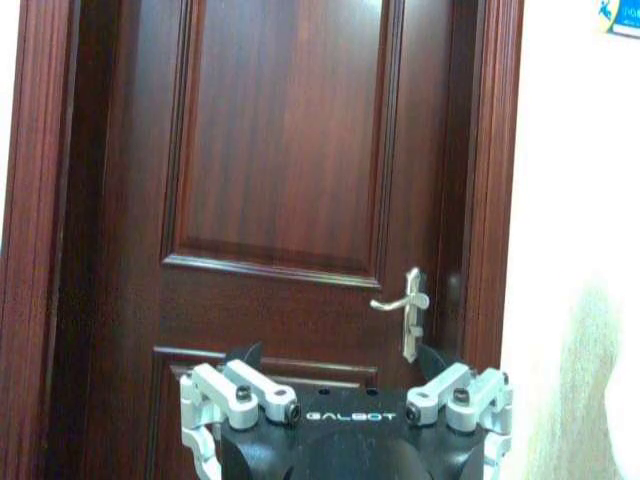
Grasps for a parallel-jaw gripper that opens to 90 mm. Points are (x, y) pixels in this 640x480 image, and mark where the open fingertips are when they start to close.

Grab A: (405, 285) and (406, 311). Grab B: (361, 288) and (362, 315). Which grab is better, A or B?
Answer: A

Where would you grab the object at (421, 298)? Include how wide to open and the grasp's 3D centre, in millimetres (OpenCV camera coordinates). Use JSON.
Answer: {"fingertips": [[395, 290], [395, 312]], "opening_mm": 32, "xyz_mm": [142, 87, 654]}

